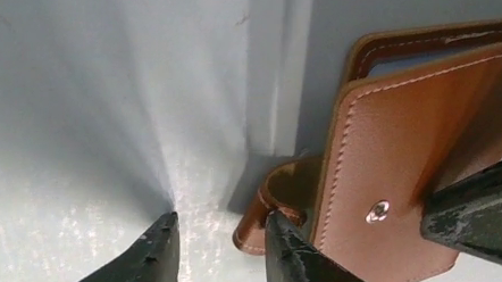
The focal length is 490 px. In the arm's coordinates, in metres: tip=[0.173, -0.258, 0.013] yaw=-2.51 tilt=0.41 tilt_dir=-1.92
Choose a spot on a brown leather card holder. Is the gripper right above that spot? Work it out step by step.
Brown leather card holder: pixel (440, 81)
Where the gripper would land: (212, 209)
Gap right in the image ≈ 0.061 m
Gap up in the image ≈ 0.042 m
Image right, in the arm's axes = (cos(yaw), sin(yaw)) = (cos(-2.51), sin(-2.51)) = (-0.807, -0.590)
Image up, in the arm's axes = (-sin(yaw), cos(yaw)) = (0.590, -0.807)
Move = gap right × image right + gap up × image up = 0.061 × (-0.807, -0.590) + 0.042 × (0.590, -0.807) = (-0.024, -0.070) m
Goal = tip + move = (0.173, -0.258) + (-0.024, -0.070) = (0.149, -0.328) m
Length of the move = √((-0.024)² + (-0.070)²) = 0.074 m
Lined up (within 0.02 m)? 0.074 ≥ 0.02, so no
